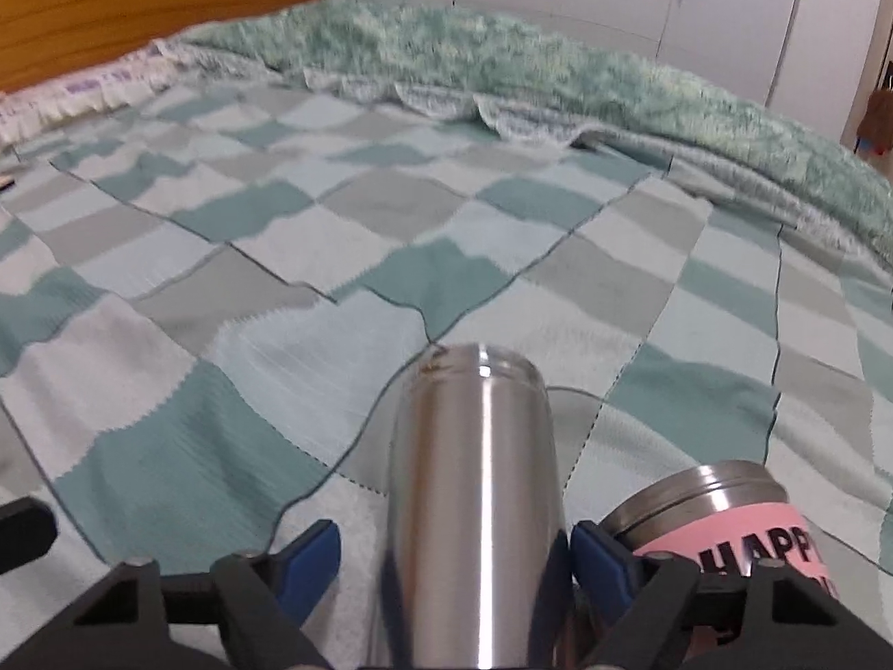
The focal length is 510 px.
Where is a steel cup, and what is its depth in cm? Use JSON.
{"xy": [474, 504], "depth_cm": 12.7}
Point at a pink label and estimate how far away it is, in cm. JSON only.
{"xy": [724, 525], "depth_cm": 12.7}
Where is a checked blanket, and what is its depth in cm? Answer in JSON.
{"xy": [265, 299], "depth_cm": 29.6}
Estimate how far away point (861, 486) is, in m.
0.247
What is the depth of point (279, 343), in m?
0.254
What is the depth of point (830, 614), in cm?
6.2
